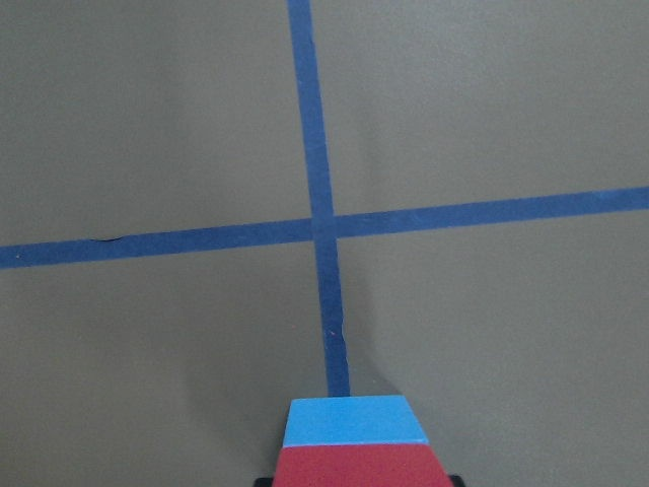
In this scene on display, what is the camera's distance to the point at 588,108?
0.691ft

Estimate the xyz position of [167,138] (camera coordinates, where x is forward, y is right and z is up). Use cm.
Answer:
(21.1, -7.0, 4.8)

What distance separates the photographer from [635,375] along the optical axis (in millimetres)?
211

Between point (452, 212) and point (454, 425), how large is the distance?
0.314ft

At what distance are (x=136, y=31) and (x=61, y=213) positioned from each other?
0.088m

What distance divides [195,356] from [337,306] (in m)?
0.068

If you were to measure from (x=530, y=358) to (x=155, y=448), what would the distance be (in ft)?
0.569

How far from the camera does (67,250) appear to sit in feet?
0.694

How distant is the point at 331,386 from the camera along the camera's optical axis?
0.693ft

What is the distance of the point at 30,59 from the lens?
0.693ft

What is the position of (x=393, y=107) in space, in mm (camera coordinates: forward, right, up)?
(211, 31, 62)

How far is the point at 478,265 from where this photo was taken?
0.211 m

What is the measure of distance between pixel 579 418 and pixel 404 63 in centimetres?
17.8

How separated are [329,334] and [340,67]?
12.0cm

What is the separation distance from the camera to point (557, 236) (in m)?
0.211

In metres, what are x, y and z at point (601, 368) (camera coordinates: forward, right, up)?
(0.211, 0.125, -0.055)

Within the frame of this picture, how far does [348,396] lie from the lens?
211mm

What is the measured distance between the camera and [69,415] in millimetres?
212
